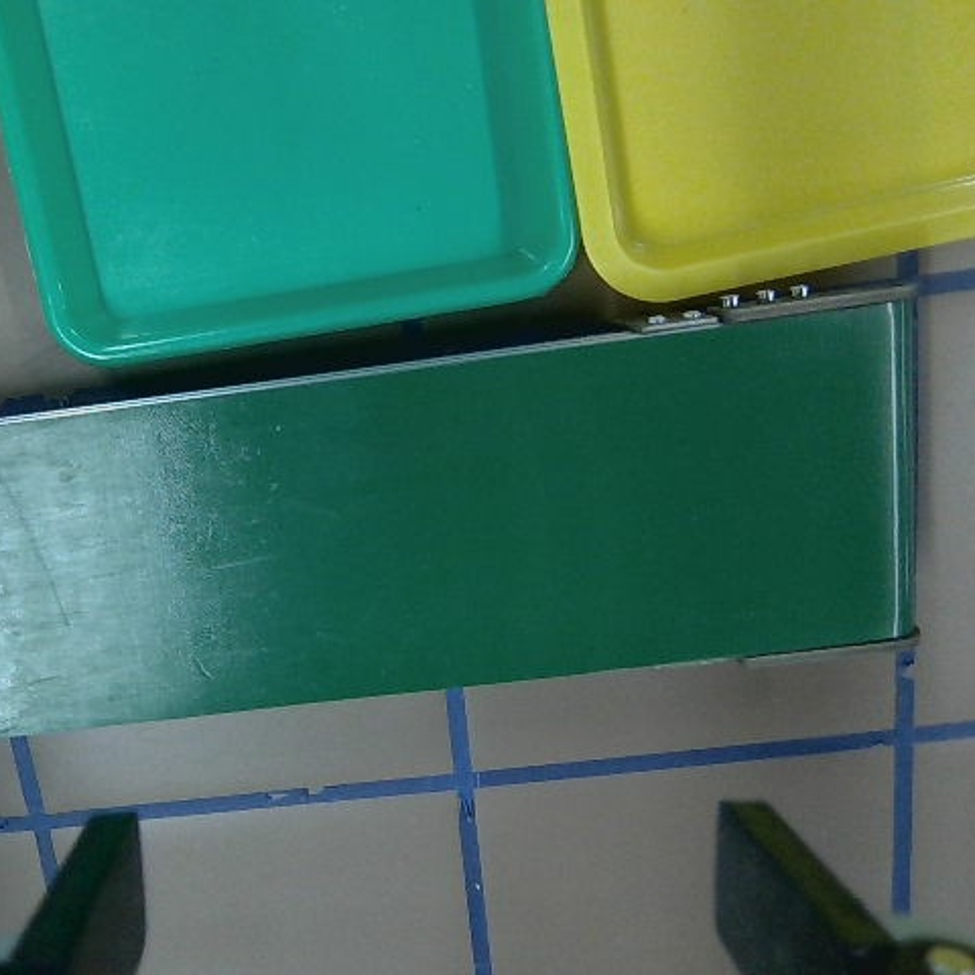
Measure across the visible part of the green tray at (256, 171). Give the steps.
True size ≈ 24.8 cm
Edges: (17, 187), (557, 107)
Apparent size = √((557 - 17)² + (187 - 107)²) = 546 px
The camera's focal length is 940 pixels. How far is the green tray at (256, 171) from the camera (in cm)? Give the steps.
Depth = focal length · true size / apparent size = 940 · 24.8 / 546 = 42.7 cm
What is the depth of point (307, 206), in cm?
45.1
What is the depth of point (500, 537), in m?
0.42
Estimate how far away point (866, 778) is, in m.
0.52
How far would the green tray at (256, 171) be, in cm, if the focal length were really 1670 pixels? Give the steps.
Depth = focal length · true size / apparent size = 1670 · 24.8 / 546 = 75.9 cm
